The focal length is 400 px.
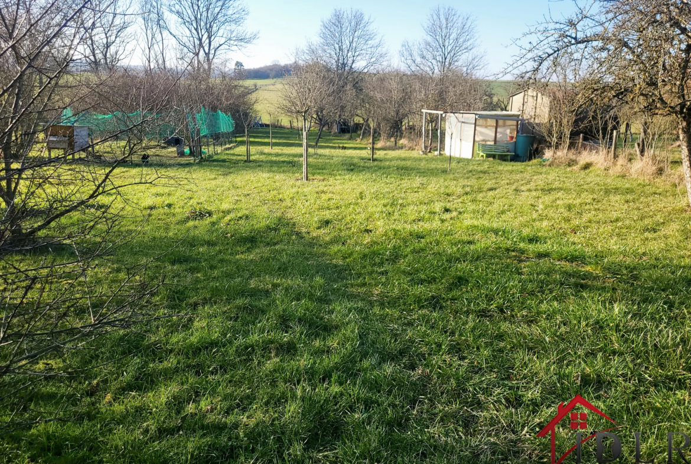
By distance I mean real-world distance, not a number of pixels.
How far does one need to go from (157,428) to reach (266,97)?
63115mm

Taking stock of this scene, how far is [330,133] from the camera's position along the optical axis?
40844 mm

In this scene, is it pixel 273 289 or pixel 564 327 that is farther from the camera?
pixel 273 289

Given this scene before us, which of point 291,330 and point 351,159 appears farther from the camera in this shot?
point 351,159

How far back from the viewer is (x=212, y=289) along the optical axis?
174 inches

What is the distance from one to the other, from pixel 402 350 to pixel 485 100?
36885 mm

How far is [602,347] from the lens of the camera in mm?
3273

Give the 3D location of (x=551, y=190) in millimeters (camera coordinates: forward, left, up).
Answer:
(10555, -5380, 1093)

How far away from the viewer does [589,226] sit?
271 inches

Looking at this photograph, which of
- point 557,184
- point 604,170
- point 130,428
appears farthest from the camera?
point 604,170

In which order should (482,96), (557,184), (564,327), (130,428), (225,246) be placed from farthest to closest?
(482,96) → (557,184) → (225,246) → (564,327) → (130,428)

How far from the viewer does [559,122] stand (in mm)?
18078

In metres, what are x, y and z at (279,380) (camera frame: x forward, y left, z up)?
(2.95, 0.48, -1.08)

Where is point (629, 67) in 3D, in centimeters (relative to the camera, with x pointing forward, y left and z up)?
(711, -498, 289)

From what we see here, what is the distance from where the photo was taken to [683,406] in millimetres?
2605

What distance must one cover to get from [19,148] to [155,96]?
1.82 meters

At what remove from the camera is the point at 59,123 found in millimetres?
2467

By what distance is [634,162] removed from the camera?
43.0 ft

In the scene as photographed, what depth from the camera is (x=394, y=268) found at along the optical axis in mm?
5039

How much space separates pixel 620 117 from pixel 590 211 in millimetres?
9250

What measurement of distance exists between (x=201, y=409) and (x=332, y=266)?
2.81m

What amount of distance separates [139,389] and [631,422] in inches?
129
